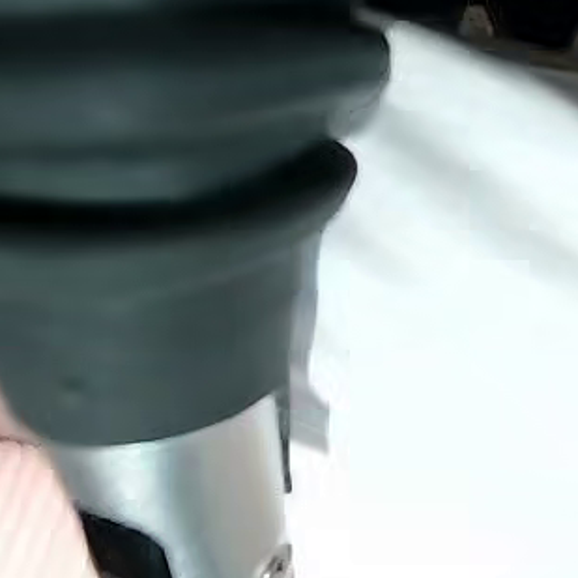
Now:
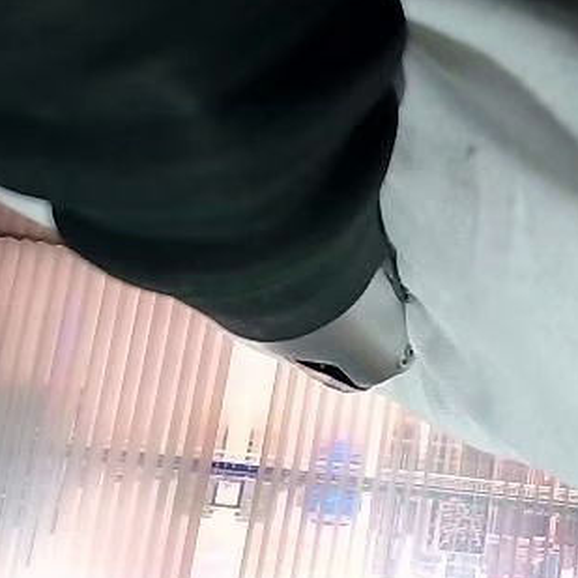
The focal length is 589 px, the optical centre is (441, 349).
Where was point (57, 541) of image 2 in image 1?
out of view
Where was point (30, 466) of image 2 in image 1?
out of view
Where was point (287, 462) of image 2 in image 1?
out of view
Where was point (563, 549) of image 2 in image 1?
out of view
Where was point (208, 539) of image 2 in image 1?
out of view
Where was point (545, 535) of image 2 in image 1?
out of view
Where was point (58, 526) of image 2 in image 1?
out of view
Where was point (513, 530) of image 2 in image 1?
out of view
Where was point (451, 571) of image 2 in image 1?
out of view
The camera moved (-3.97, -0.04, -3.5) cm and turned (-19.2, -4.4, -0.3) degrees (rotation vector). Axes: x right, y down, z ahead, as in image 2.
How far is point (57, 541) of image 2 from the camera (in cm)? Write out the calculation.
Match in image 1: out of view, so can't triangulate
Estimated depth ≈ 152.0 cm
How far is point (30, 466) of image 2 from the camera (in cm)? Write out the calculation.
Match in image 1: out of view, so can't triangulate
Estimated depth ≈ 153.3 cm
